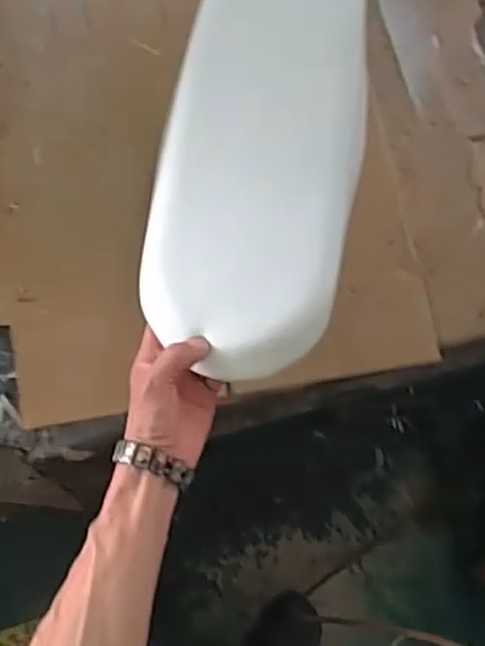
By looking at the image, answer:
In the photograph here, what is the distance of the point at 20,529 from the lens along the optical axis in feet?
4.554

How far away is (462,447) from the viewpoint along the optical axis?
1.514 m

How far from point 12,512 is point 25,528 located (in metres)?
0.042

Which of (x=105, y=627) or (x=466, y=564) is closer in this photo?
(x=105, y=627)

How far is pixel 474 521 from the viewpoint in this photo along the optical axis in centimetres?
146.8

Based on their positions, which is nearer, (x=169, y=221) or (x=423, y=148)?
(x=169, y=221)

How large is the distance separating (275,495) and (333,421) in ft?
0.673

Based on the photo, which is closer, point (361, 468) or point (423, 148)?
point (423, 148)

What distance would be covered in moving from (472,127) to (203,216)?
1.497 ft

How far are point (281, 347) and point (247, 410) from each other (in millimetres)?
863

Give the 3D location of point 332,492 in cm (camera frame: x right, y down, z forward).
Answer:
(19.1, 36.7, 145.4)

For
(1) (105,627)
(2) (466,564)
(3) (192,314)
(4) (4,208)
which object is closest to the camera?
(1) (105,627)

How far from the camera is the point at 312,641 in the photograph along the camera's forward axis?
4.366ft

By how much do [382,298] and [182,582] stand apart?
0.876 m

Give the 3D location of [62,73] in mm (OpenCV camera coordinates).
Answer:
(-224, -309, 799)

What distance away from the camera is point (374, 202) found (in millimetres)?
806

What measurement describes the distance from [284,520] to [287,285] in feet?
3.294

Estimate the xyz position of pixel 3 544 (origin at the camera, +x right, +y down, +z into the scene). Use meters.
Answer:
(-0.513, 0.474, 1.379)

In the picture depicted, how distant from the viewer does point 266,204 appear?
1.806 feet

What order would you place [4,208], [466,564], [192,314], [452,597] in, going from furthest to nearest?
[466,564]
[452,597]
[4,208]
[192,314]

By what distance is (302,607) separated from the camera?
4.455ft

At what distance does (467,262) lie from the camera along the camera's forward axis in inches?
31.41

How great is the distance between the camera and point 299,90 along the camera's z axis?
56.1 cm
